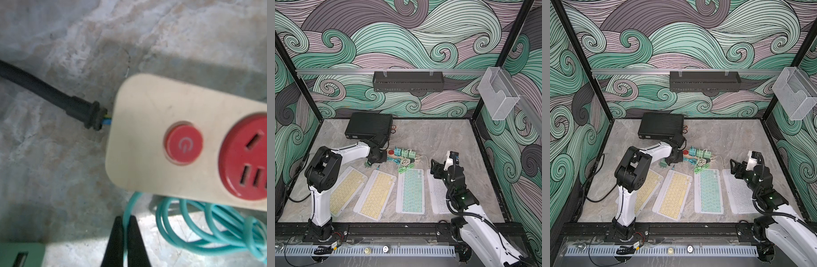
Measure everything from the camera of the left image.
- Find the depth of pixel (x=14, y=19). Reply in plain English.
- The depth is 7.7 cm.
- What's the camera's distance to the wooden power strip at (x=145, y=138)? Reply in plain English.
- That's 6.6 cm.
- Pixel (x=217, y=41) closer than 16 cm to the lens? (Y/N)
- Y
- Under 20 cm from the camera, pixel (x=245, y=59)? (Y/N)
- Y
- Depth of pixel (x=70, y=187) from the viewer? Reply in plain English.
- Depth: 9.2 cm.
- Which one is deeper in the image, pixel (x=116, y=107) or pixel (x=82, y=223)? Reply in plain English.
- Pixel (x=82, y=223) is deeper.
